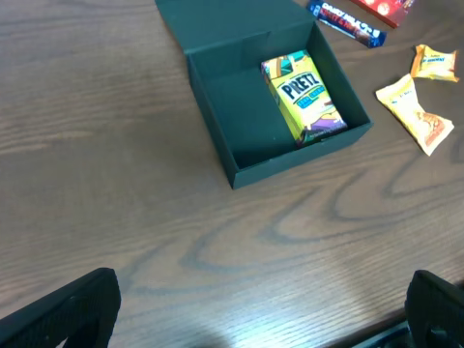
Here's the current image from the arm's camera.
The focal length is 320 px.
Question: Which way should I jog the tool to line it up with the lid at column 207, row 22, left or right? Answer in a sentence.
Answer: The side of the gripper that the lid is on is the left.

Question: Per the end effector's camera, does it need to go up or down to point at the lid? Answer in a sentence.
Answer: Judging by the wrist camera, the tool tip reaches alignment with the lid by moving up.

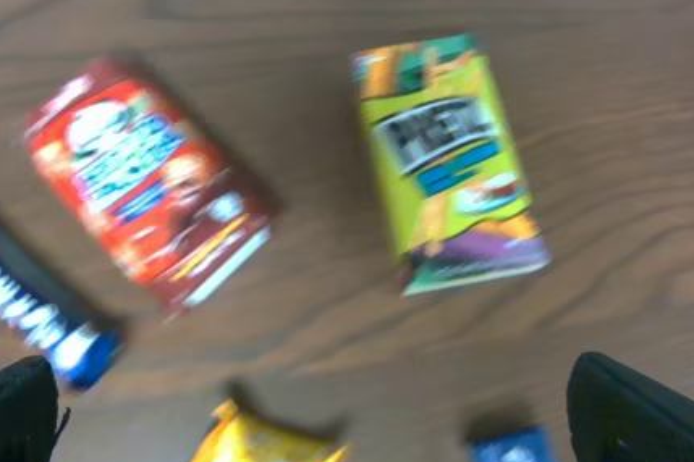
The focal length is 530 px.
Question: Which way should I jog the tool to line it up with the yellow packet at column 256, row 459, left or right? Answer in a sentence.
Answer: The side of the gripper that the yellow packet at column 256, row 459 is on is the left.

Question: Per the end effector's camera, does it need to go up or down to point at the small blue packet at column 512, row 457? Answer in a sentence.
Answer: Judging by the wrist camera, the tool tip reaches alignment with the small blue packet at column 512, row 457 by moving down.

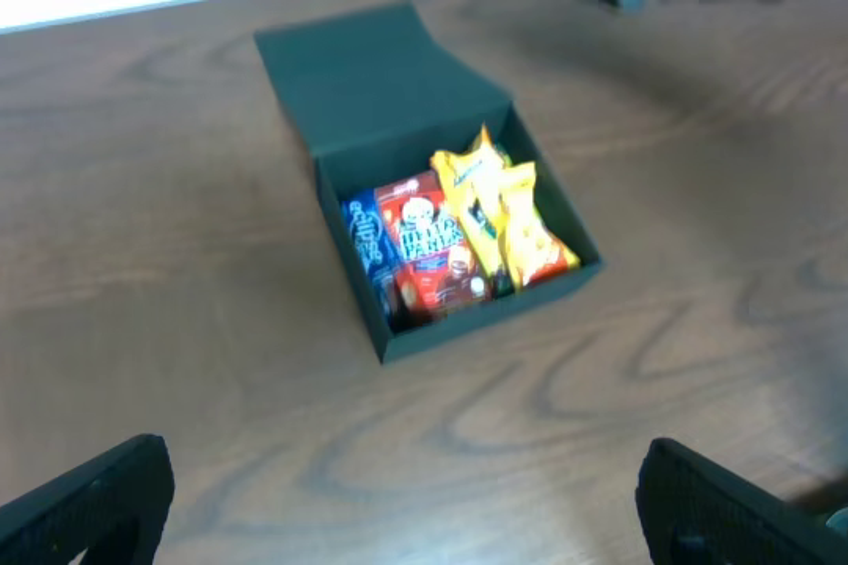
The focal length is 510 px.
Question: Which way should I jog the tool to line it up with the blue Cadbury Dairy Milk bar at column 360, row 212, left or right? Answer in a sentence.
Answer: The side of the gripper that the blue Cadbury Dairy Milk bar is on is the left.

